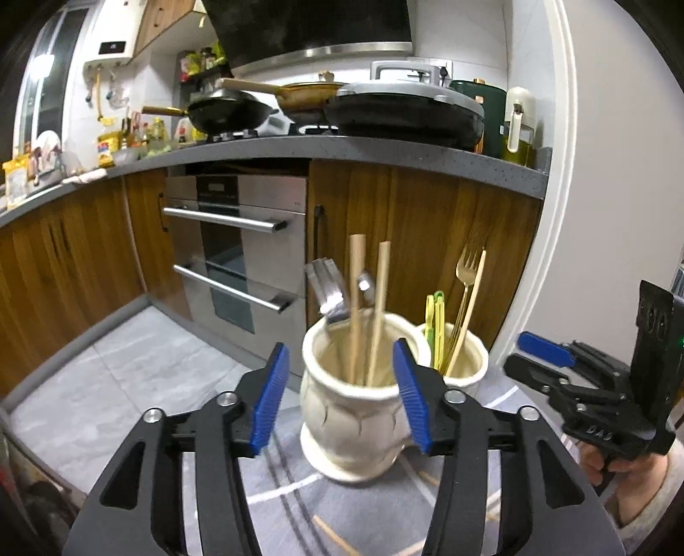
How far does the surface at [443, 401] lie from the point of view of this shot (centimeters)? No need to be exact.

8 cm

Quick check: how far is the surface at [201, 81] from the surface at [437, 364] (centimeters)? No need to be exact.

177 cm

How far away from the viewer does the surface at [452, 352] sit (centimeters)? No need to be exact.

24 cm

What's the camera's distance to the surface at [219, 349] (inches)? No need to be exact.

40 in

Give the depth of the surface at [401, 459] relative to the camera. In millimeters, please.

228 mm

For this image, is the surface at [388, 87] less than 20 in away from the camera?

Yes

